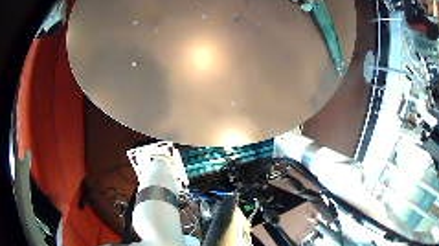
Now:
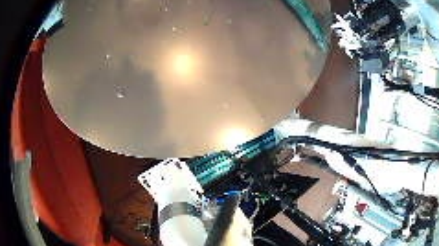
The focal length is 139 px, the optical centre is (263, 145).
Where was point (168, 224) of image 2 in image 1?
[143, 206]
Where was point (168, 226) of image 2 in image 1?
[142, 208]
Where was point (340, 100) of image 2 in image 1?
[344, 128]
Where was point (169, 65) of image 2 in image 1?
[190, 50]
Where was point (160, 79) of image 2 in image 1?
[177, 61]
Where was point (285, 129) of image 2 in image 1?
[284, 144]
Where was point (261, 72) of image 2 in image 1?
[276, 81]
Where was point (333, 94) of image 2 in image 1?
[339, 121]
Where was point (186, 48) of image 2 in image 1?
[210, 38]
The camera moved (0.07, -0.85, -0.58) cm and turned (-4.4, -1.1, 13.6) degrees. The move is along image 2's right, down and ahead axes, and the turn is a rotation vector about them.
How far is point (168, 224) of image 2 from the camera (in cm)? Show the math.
Match in image 1: (143, 206)
Lens distortion: too large to triangulate
Estimated depth: about 19.4 cm
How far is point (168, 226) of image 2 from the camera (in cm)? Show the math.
Match in image 1: (142, 208)
Lens distortion: too large to triangulate
Estimated depth: about 19.2 cm
